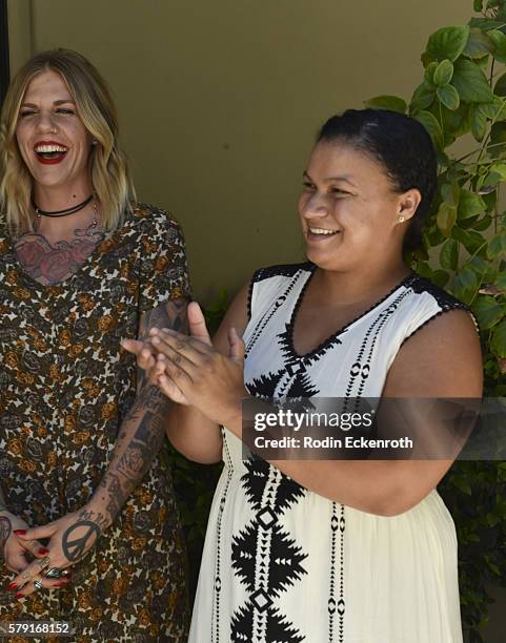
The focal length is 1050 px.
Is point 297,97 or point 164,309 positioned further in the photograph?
point 297,97

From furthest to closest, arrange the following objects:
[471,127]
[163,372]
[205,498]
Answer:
1. [205,498]
2. [471,127]
3. [163,372]

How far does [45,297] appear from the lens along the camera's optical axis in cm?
247

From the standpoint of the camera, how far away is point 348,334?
2.11 m

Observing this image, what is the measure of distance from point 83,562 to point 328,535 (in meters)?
0.69

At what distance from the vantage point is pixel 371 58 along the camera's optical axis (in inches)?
150

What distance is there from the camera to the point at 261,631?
2074 mm

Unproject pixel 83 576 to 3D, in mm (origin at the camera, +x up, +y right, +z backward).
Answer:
(-594, -394, -2445)

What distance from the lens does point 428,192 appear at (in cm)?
220

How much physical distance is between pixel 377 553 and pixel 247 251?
2096 millimetres

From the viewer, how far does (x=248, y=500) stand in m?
2.13

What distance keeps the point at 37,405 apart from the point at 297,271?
0.68m

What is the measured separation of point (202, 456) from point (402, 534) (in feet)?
1.56

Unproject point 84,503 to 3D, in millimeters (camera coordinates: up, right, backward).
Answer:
(-427, -394, -2457)

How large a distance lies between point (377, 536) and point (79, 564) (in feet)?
2.53

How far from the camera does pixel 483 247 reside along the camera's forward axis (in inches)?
90.7

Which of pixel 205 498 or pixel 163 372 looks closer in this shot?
pixel 163 372

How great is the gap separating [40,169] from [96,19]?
1.49m

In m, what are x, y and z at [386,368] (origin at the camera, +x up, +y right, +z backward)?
(-0.09, 0.26, -2.01)

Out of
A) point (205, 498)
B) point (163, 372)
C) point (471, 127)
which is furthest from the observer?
point (205, 498)

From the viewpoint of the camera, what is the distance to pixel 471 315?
80.5 inches

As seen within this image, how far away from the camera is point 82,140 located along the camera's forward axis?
2.54 meters
